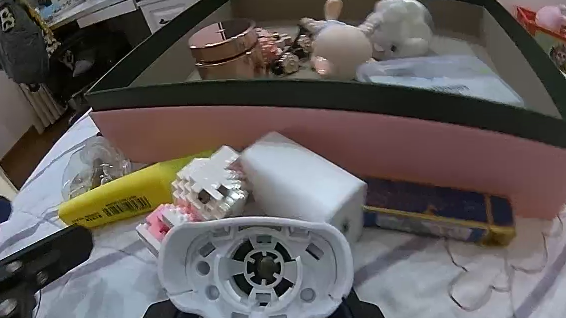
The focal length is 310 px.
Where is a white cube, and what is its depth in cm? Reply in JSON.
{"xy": [302, 183], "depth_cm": 11.1}
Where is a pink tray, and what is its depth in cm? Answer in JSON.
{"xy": [317, 138], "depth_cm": 13.1}
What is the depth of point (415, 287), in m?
0.112
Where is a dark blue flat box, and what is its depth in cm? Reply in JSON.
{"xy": [437, 216], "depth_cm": 11.7}
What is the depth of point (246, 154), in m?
0.128
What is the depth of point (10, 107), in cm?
171.8
